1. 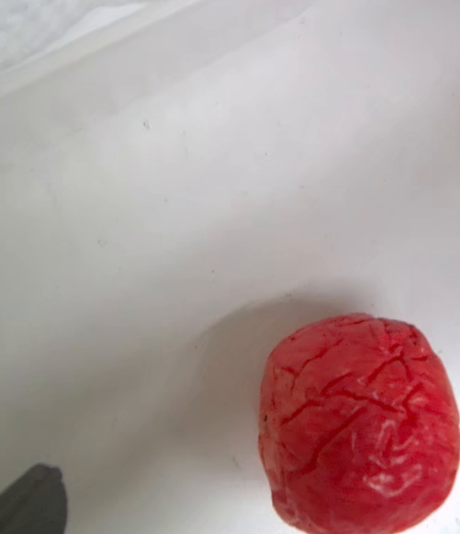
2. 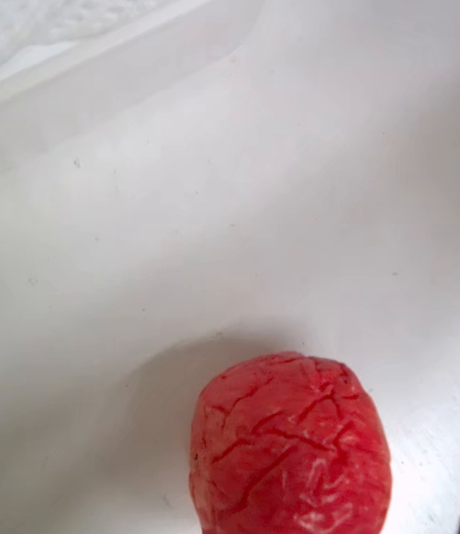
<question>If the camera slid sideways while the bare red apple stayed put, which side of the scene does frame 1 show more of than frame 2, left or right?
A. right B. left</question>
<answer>B. left</answer>
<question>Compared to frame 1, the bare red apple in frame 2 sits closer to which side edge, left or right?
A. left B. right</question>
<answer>A. left</answer>
